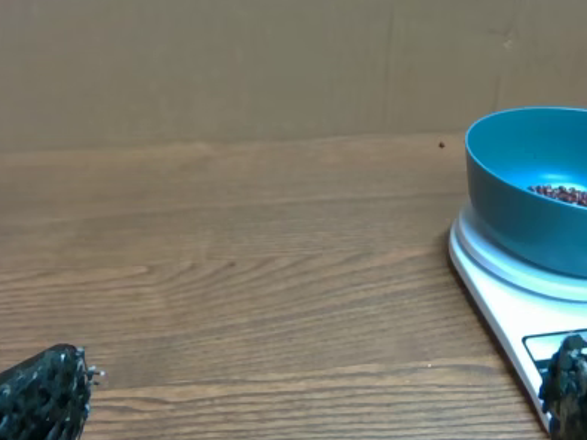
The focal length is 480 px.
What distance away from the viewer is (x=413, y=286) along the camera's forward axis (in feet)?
1.222

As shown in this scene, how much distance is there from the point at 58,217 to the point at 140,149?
0.527 ft

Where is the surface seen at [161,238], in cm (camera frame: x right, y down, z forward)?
(-11.8, 1.6, 44.3)

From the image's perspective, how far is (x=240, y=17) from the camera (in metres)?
0.546

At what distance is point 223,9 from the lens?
542 mm

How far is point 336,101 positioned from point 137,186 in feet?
0.853

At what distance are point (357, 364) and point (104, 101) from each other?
1.493ft

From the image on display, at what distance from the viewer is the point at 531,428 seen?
0.266 meters

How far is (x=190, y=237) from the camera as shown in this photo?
0.443 metres

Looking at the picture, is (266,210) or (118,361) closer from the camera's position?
(118,361)

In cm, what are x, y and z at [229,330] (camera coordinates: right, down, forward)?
(-4.4, 7.7, 34.3)

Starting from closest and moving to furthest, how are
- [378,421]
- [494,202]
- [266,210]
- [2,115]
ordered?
[378,421] → [494,202] → [266,210] → [2,115]

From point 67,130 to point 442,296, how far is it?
1.622 ft

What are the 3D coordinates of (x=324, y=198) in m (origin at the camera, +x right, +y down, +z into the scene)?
(0.032, -0.022, 0.490)

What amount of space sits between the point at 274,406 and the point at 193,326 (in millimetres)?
90

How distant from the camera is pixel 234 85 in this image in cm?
58.8

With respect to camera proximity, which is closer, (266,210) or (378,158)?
(266,210)

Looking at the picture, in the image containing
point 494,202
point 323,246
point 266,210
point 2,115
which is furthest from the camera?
point 2,115

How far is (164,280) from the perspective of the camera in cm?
39.3

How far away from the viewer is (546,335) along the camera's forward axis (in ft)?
0.967

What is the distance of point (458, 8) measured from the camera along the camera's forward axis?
0.548 m

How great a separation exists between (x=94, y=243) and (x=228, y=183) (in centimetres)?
14.8
